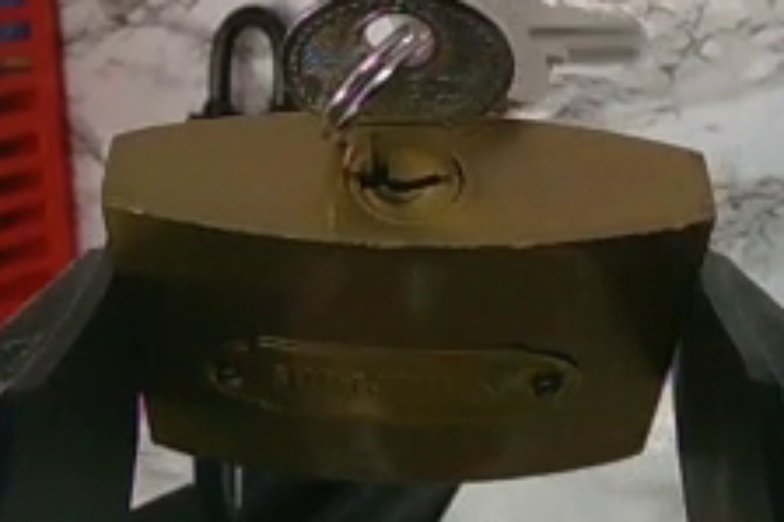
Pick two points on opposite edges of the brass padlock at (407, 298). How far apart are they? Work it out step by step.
Actual span: about 3.7 cm
Opposite edges: (404, 482), (410, 128)
Apparent span = sqrt((410 - 404)^2 + (482 - 128)^2) = 354 px
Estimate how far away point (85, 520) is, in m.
0.112
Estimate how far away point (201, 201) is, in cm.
13.1
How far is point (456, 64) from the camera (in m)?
0.133
